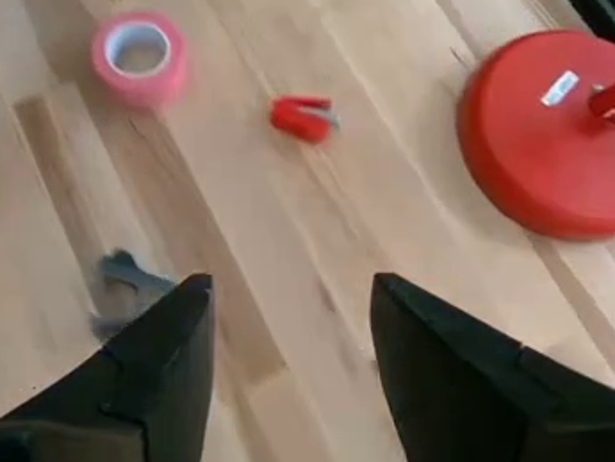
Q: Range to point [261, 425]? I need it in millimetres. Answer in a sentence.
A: Point [261, 425] sits 338 mm from the camera.
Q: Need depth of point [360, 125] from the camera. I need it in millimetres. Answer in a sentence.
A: The camera depth at point [360, 125] is 401 mm.
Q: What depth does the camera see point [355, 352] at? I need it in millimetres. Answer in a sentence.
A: In camera coordinates, point [355, 352] has a depth of 358 mm.
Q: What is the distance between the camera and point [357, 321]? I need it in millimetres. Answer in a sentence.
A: From the look of it, point [357, 321] is 364 mm from the camera.
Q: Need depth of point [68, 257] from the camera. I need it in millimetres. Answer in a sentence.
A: Measured from the camera, point [68, 257] is 345 mm away.
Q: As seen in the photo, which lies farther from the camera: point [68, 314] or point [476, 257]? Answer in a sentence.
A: Comparing point [476, 257] and point [68, 314], the more distant object is point [476, 257].
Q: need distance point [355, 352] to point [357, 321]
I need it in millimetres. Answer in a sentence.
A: The Euclidean distance from point [355, 352] to point [357, 321] measures 18 mm.
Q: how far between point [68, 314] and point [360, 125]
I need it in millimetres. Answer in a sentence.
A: The direct distance between point [68, 314] and point [360, 125] works out to 227 mm.
